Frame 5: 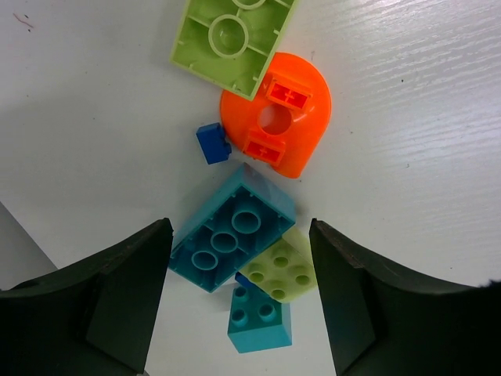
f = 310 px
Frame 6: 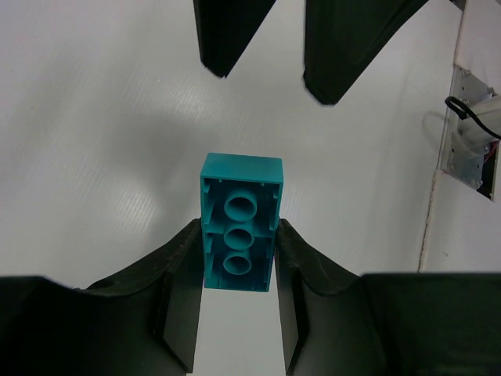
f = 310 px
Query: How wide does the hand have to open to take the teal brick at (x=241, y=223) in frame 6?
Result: 3.1 cm
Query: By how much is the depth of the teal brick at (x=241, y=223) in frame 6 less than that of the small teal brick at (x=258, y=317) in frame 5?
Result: 3.9 cm
